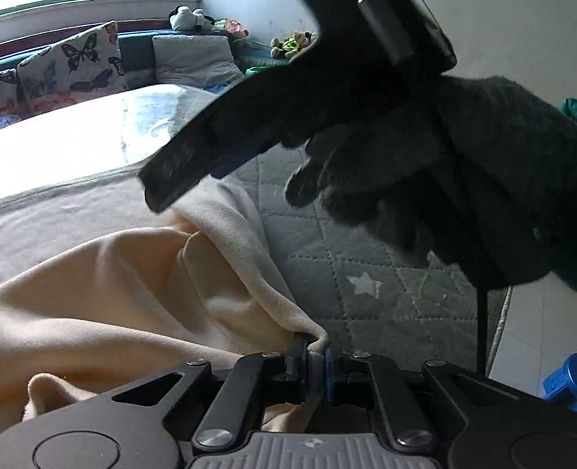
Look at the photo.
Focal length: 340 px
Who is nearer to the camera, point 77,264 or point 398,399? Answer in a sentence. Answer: Point 398,399 is closest.
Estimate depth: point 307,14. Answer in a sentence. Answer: The camera is 211.0 centimetres from point 307,14.
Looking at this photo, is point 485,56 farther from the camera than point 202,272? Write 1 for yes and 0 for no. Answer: 1
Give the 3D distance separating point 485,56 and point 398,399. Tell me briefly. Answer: Around 215.6 centimetres, point to point.
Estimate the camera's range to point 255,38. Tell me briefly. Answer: Close to 243.6 centimetres.
